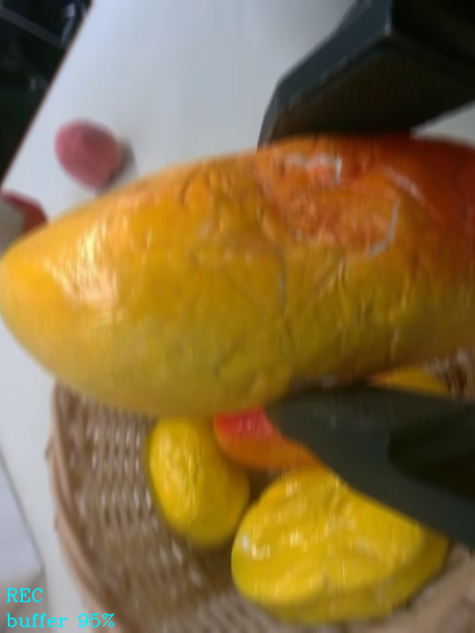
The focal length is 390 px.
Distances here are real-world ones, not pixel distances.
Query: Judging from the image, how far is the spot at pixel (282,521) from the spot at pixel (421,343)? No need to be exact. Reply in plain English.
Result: Close to 132 millimeters.
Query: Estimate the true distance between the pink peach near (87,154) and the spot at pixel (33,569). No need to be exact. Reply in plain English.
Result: Just about 406 millimeters.
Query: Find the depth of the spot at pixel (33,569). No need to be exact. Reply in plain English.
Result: I'd say 376 millimeters.
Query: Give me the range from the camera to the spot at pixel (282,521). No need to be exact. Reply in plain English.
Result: Looks like 172 millimeters.
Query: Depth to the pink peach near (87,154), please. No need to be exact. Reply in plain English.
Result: Roughly 375 millimeters.
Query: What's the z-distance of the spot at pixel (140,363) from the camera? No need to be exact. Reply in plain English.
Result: Depth: 72 millimeters.
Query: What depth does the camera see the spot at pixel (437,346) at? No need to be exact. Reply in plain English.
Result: Depth: 74 millimeters.
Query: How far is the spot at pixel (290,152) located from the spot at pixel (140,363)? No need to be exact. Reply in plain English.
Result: They're about 48 millimeters apart.
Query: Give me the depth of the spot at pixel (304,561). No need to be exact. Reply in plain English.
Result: Roughly 159 millimeters from the viewpoint.
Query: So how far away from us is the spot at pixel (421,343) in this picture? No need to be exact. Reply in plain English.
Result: I'd estimate 72 millimeters.
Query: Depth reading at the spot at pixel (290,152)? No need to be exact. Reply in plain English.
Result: Its depth is about 72 millimeters.
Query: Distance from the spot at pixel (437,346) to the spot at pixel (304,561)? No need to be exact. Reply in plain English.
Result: Estimated: 128 millimeters.
